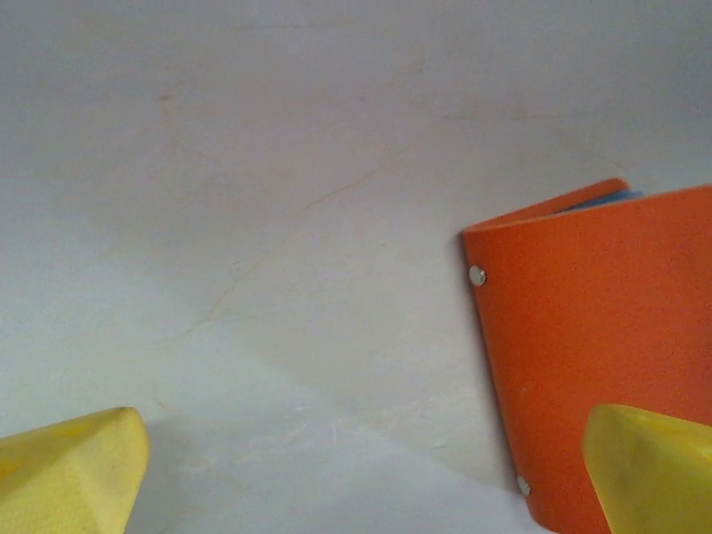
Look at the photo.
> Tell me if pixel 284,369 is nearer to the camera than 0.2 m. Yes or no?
Yes.
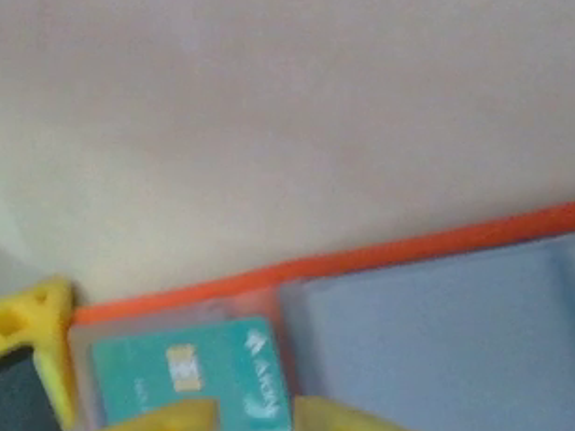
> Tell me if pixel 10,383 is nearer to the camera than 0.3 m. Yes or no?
Yes.
